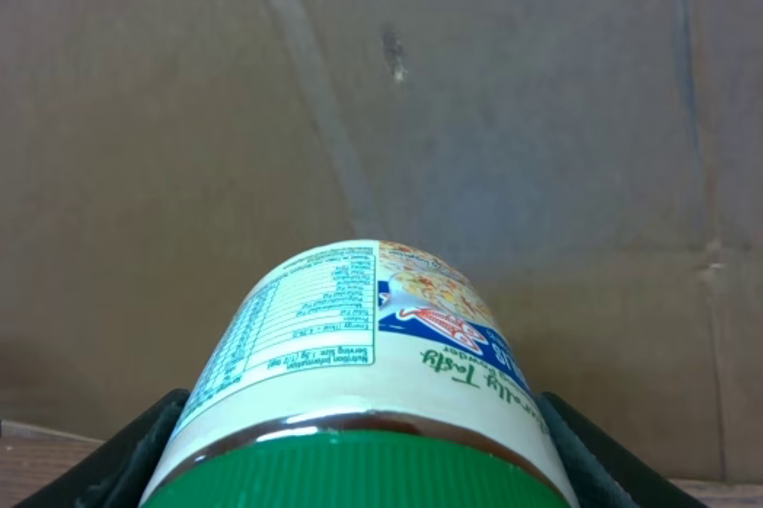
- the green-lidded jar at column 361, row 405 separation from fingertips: 3.2 centimeters.
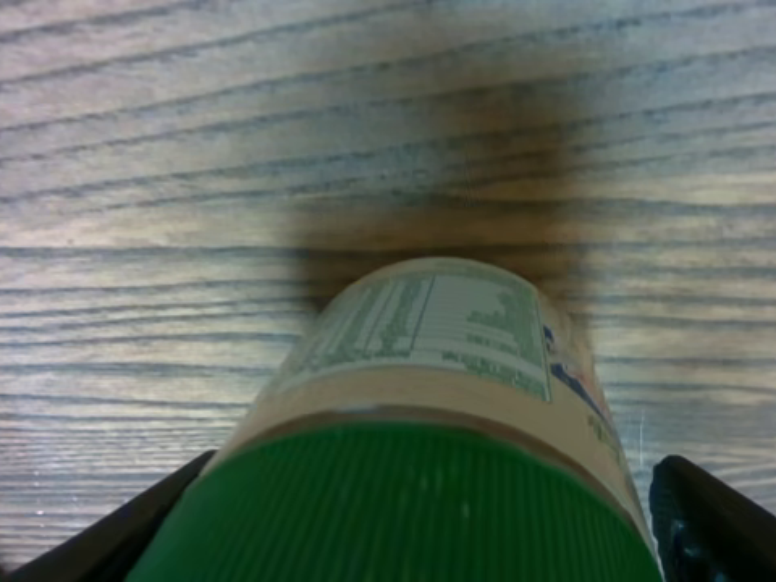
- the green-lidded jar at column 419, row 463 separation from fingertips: 3.7 centimeters.
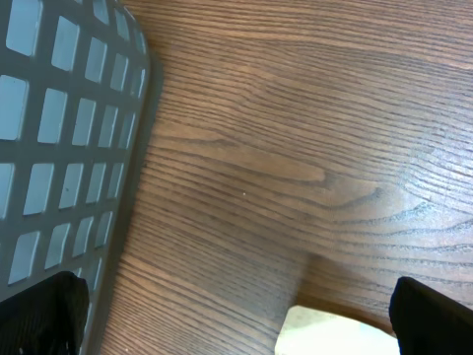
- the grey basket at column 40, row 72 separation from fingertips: 12.4 centimeters.
